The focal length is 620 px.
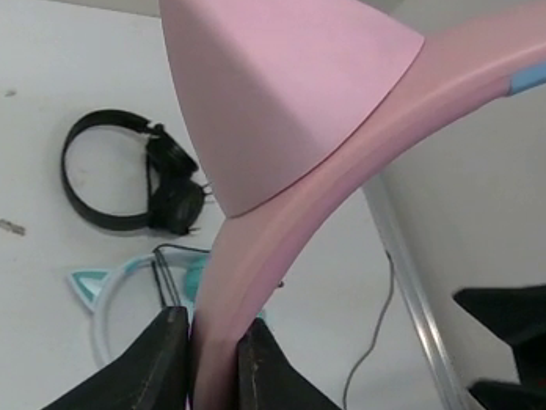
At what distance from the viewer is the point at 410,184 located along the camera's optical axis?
1.046 metres

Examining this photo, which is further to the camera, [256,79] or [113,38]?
[113,38]

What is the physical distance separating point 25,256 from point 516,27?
59.7 cm

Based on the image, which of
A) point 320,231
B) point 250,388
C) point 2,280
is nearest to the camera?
point 250,388

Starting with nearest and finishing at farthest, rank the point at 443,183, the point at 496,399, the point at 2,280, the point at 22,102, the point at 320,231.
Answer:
the point at 496,399 → the point at 2,280 → the point at 22,102 → the point at 320,231 → the point at 443,183

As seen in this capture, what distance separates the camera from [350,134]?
0.353ft

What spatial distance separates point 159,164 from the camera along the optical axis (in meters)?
0.720

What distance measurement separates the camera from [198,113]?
4.76 inches

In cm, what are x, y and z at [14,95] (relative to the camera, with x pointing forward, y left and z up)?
(69.9, 29.5, 12.5)

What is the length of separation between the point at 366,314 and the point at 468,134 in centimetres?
31.8

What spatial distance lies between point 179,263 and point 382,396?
343 millimetres

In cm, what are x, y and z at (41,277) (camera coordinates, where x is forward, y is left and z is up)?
(62.1, 23.9, -7.5)

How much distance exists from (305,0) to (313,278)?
29.26 inches

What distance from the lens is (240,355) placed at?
0.375 feet

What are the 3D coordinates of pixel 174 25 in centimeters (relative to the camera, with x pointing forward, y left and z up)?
(11.8, 1.9, 3.3)

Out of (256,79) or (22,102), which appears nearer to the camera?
(256,79)

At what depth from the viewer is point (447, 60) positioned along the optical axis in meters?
0.109

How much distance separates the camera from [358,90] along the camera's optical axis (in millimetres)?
109

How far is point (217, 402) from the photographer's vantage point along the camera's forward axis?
5.00 inches

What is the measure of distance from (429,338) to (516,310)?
48.2 cm

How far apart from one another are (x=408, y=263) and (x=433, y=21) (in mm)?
380

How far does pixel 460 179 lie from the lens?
971mm

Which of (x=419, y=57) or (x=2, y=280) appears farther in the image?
(x=2, y=280)
